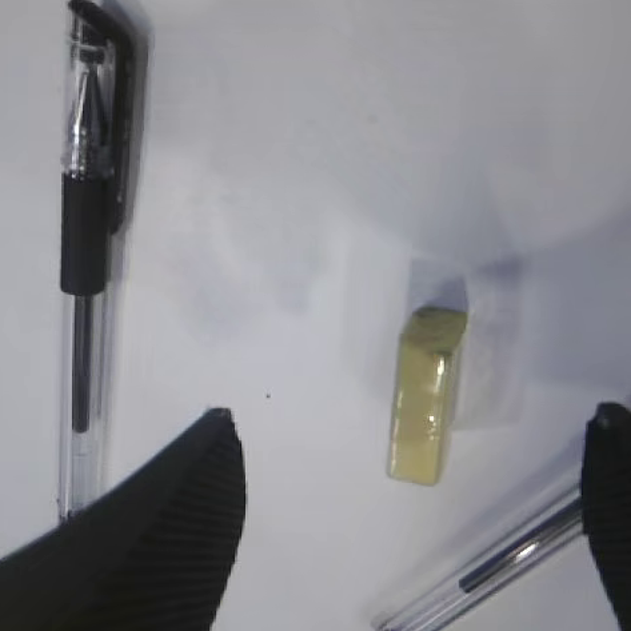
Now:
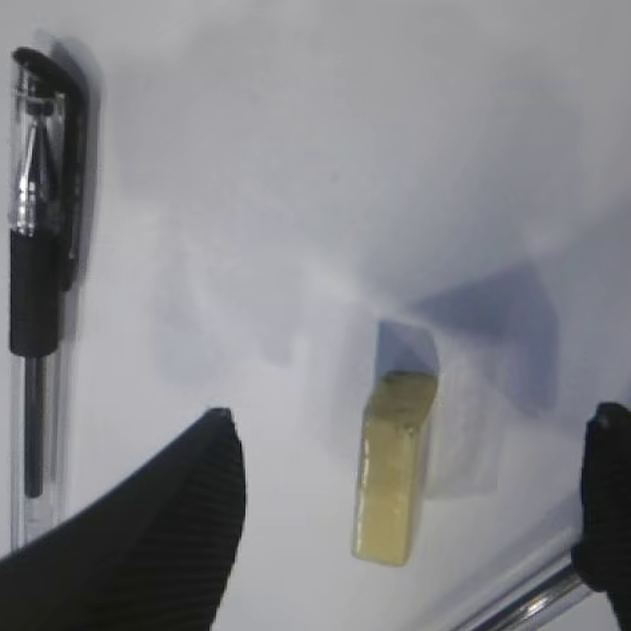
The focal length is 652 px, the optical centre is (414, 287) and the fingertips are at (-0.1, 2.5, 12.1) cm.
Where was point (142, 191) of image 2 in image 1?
[186, 138]
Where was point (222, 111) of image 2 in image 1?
[264, 60]
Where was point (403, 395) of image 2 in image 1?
[435, 326]
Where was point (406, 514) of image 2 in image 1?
[438, 436]
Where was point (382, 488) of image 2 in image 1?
[415, 413]
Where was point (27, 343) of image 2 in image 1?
[77, 282]
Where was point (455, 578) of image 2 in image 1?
[480, 505]
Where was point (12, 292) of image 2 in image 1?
[64, 233]
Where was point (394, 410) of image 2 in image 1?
[427, 339]
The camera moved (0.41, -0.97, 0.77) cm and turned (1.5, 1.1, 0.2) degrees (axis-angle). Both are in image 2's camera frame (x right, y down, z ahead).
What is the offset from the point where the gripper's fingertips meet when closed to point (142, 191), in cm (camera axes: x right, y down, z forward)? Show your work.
Match in image 1: (186, 138)
Lens distortion: small
Corrected for the turn = (186, 138) rotated by (-1.5, -1.1, -0.2) degrees = (173, 156)
Parallax in y = 156 - 191 = -35 px
Pixels from centre = 156 - 287 = -131 px
Depth = (focal length * move down - pixels from centre * move ahead) / parallax = (652 * (-0.97) - (-131) * 0.77) / (-35) = (-632.44 - (-100.87)) / (-35) = -531.57 / (-35) = 15.2 cm
Right of the camera = (x - centre x) * depth / focal length = (142 - 414) * 15.2 / 652 = -6.3 cm
Down from the camera = (y - centre y) * depth / focal length = (191 - 287) * 15.2 / 652 = -2.2 cm
Offset = (right, down, depth) - fingertips = (-6.3, -2.2, 15.2) - (-0.1, 2.5, 12.1) = (-6.2, -4.7, 3.1) cm
Between the fingers? no
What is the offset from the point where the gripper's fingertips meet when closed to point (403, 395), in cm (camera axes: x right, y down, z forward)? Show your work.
Match in image 1: (435, 326)
Lens distortion: small
Corrected for the turn = (435, 326) rotated by (-1.5, -1.1, -0.2) degrees = (423, 343)
Parallax in y = 343 - 395 = -52 px
Pixels from centre = 343 - 287 = 56 px
Depth = (focal length * move down - pixels from centre * move ahead) / parallax = (652 * (-0.97) - 56 * 0.77) / (-52) = (-632.44 - 43.12) / (-52) = -675.56 / (-52) = 13.0 cm
Right of the camera = (x - centre x) * depth / focal length = (403 - 414) * 13.0 / 652 = -0.2 cm
Down from the camera = (y - centre y) * depth / focal length = (395 - 287) * 13.0 / 652 = 2.2 cm
Offset = (right, down, depth) - fingertips = (-0.2, 2.2, 13.0) - (-0.1, 2.5, 12.1) = (-0.1, -0.3, 0.9) cm
Between the fingers? maybe
